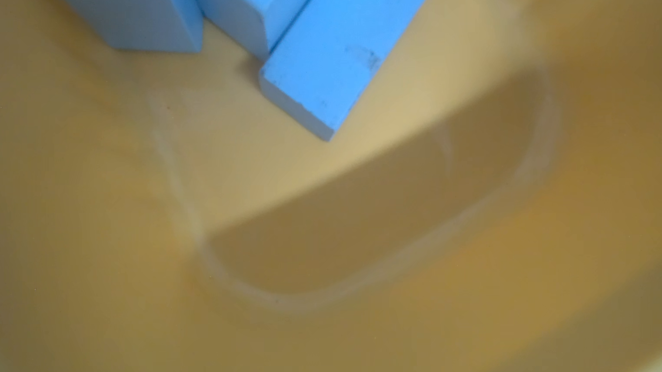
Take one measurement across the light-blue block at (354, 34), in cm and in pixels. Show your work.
Physical size ≈ 2.8 cm
Edge pixels: (307, 3), (386, 56)
Apparent size = √((386 − 307)² + (56 − 3)²) = 95 px
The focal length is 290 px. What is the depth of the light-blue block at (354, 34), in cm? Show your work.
Distance from the camera = focal length × physical size ÷ apparent size = 290 × 2.8 ÷ 95 = 8.5 cm
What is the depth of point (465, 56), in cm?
10.8
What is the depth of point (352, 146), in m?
0.103
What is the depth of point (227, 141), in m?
0.101
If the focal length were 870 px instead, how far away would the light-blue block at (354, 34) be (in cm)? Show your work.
Distance from the camera = focal length × physical size ÷ apparent size = 870 × 2.8 ÷ 95 = 25.6 cm
